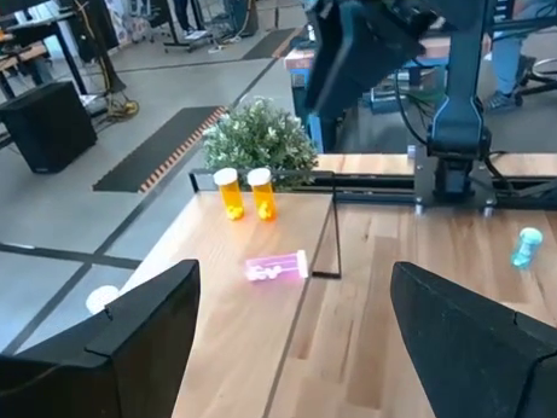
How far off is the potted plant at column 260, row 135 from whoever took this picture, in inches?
23.1 in.
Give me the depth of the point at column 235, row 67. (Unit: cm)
472.0 cm.
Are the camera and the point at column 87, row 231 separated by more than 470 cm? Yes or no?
No.
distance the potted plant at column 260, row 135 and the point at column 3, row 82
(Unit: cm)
354.4 cm.
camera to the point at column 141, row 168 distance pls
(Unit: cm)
293.9 cm.
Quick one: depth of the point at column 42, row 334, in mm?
1722 mm.
